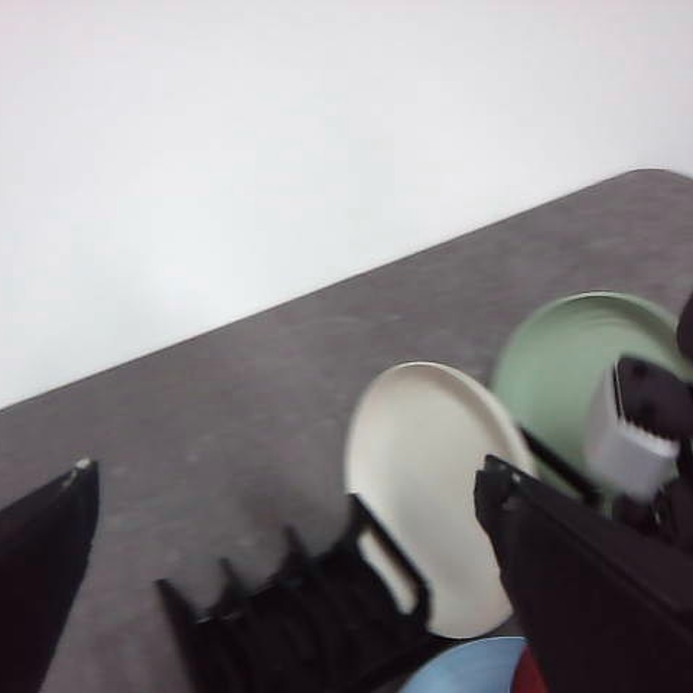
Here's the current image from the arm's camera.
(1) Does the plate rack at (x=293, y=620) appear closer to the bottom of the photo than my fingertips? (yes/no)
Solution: yes
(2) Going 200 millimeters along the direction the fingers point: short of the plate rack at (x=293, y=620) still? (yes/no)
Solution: yes
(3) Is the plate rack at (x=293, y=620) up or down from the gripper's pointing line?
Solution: down
